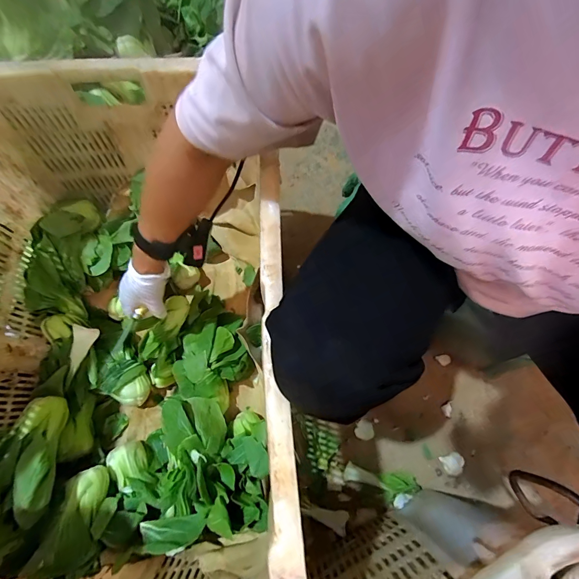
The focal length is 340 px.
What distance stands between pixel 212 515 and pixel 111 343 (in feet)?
1.115

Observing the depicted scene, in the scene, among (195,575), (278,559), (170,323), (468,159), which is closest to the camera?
(468,159)

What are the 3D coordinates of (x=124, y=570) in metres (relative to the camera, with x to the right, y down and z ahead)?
(-0.229, 0.390, 0.477)

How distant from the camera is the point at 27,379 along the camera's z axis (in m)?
0.575

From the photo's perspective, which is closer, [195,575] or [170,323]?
[195,575]

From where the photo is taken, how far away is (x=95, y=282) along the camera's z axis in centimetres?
64.1

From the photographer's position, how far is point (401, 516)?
539 millimetres

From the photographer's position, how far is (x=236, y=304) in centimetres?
69.6

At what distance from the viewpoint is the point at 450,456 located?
25.12 inches

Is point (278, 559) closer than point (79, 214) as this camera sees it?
Yes

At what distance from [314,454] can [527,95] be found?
0.602 metres

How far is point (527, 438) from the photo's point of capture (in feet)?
2.125

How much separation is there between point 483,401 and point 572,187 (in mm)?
574

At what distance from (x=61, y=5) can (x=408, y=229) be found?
0.737 metres

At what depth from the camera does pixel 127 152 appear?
576 mm

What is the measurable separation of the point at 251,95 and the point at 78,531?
0.608 meters

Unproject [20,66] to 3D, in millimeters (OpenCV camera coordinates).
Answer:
(-341, -282, 436)

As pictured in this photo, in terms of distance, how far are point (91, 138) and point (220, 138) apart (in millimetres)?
365

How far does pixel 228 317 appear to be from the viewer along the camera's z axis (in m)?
0.679

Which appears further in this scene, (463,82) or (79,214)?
(79,214)

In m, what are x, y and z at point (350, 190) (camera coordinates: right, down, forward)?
(0.110, -0.179, 0.623)

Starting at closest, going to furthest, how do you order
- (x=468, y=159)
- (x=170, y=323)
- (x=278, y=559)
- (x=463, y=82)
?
(x=463, y=82), (x=468, y=159), (x=278, y=559), (x=170, y=323)

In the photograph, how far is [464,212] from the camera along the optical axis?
244mm
